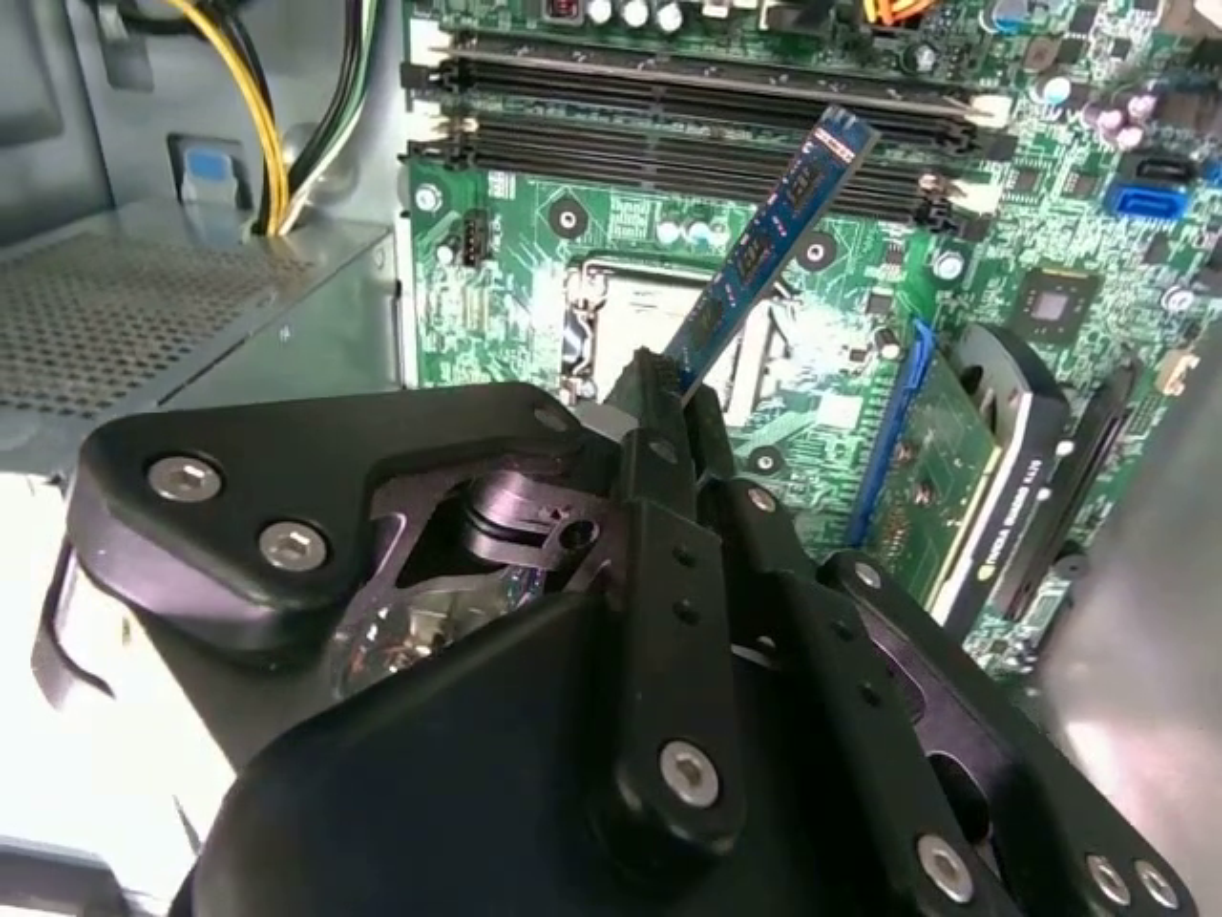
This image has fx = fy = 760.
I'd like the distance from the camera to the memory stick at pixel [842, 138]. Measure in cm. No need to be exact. 14 cm
